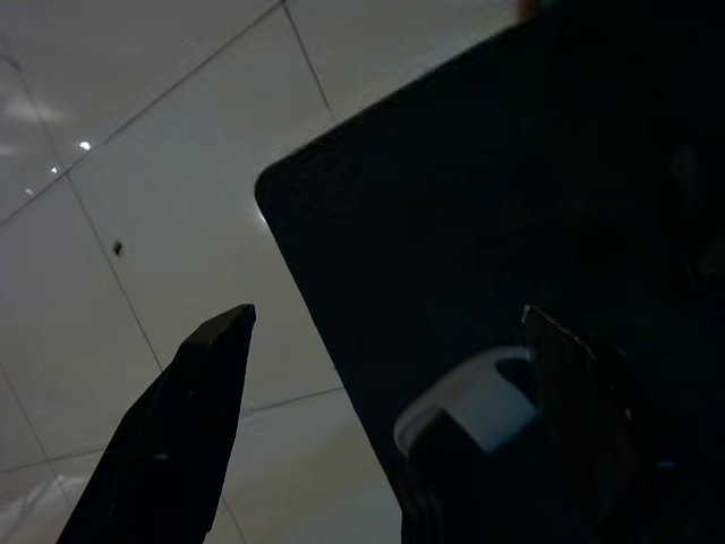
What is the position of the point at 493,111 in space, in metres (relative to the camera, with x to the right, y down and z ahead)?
(0.149, -0.190, 0.538)

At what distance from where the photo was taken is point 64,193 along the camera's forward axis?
867 millimetres

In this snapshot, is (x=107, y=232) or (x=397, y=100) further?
(x=107, y=232)

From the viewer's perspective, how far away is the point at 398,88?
558 mm

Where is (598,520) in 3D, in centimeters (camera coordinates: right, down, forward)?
(3.8, 4.1, 7.4)

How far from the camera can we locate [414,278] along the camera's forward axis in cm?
59.3

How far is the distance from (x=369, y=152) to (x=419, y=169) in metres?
0.071

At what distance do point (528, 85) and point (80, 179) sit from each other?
79.9 centimetres

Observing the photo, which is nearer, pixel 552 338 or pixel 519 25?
pixel 552 338

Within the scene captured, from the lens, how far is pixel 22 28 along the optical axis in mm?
829

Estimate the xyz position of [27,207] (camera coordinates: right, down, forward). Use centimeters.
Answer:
(-68.1, -12.8, 89.9)

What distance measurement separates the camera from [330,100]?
1.936 feet

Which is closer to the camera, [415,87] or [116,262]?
[415,87]

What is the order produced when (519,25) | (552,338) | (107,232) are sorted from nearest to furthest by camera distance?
(552,338)
(519,25)
(107,232)

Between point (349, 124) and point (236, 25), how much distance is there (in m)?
0.247

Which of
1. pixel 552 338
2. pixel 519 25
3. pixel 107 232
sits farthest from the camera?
pixel 107 232

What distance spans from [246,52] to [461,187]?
0.376 metres

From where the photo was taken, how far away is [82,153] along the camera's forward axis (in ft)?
2.752

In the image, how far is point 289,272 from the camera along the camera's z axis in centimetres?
65.9

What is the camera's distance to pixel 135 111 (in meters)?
0.781

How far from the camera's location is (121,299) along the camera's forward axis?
86.3 cm

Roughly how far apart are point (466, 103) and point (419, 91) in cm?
6.0

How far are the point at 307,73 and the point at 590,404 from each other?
0.614 metres
